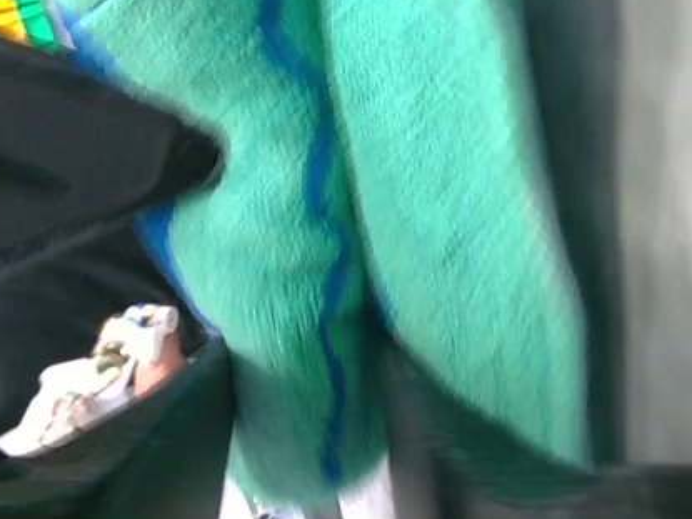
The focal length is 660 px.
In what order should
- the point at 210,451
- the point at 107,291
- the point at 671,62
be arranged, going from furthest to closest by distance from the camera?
1. the point at 107,291
2. the point at 210,451
3. the point at 671,62

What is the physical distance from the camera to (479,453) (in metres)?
0.083

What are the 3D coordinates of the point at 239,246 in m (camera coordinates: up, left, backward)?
(0.003, 0.021, -0.127)

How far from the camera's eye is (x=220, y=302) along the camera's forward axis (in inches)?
5.22

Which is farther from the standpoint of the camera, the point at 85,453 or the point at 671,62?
the point at 85,453

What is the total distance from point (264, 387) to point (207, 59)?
64mm

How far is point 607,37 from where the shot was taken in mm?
65

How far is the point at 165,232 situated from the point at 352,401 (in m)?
0.053

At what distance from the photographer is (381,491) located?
220 mm

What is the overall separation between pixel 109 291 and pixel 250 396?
989 mm

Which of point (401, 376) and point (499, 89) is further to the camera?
point (401, 376)

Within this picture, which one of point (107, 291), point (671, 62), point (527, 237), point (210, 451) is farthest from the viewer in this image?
point (107, 291)

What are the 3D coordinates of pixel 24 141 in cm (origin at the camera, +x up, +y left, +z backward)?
(2.4, 6.4, -12.9)

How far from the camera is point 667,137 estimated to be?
6.1 cm

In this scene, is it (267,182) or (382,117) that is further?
(267,182)

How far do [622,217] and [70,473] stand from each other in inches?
2.64

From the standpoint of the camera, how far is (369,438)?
0.138 metres

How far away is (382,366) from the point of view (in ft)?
0.439

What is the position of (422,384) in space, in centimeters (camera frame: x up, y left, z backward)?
(-2.1, -1.3, -10.9)

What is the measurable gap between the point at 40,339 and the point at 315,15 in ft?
3.509

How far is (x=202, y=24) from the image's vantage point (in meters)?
0.112

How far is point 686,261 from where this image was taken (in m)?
0.064

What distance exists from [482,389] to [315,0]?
0.069m
